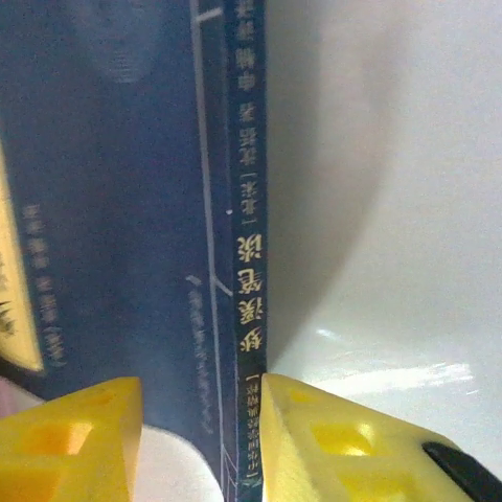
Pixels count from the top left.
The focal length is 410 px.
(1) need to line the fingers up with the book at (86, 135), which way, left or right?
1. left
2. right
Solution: 1
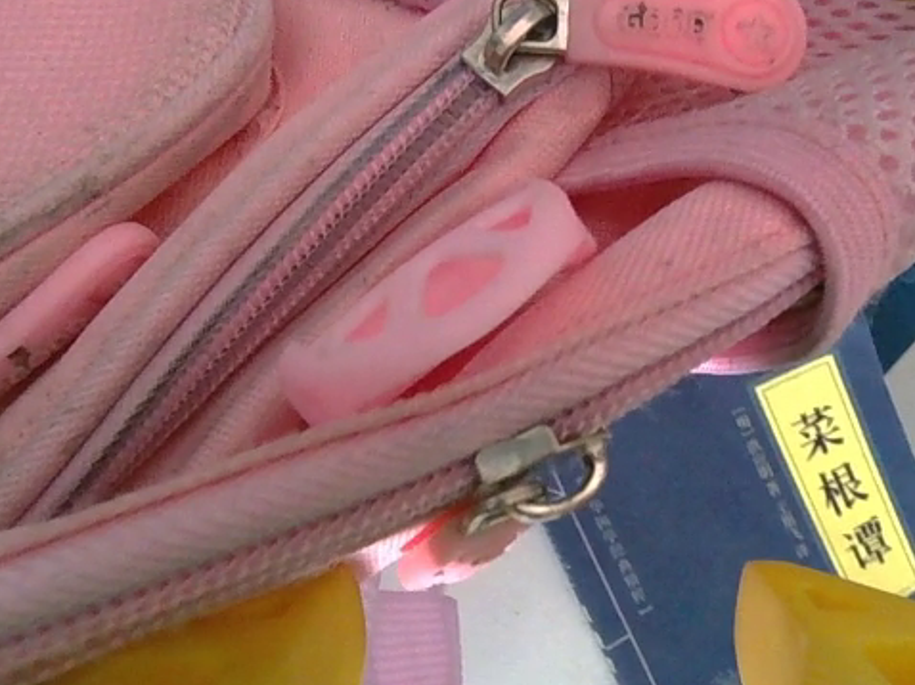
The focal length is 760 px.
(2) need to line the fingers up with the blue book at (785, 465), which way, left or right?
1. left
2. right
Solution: 2
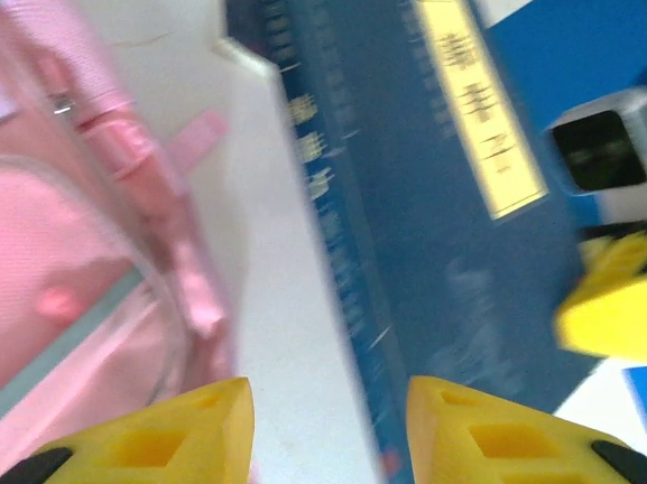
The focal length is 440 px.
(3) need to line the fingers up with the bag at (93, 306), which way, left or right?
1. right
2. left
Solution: 2
